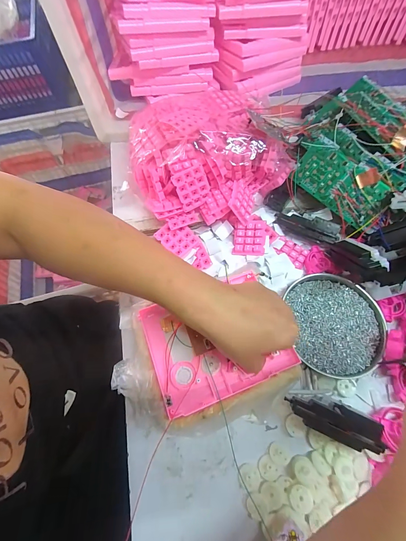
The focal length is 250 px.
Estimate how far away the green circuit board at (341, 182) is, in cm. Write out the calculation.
Edge pixels: (303, 153), (378, 212)
Physical size ≈ 14.7 cm
Size in the image = √((378 − 303)² + (212 − 153)²) = 95 px
Depth = focal length × physical size ÷ size in the image = 250 × 14.7 ÷ 95 = 38.7 cm
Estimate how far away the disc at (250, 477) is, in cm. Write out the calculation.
Edge pixels: (245, 463), (256, 491)
Physical size ≈ 3.3 cm
Size in the image = √((256 − 245)² + (491 − 463)²) = 30 px
Depth = focal length × physical size ÷ size in the image = 250 × 3.3 ÷ 30 = 27.5 cm
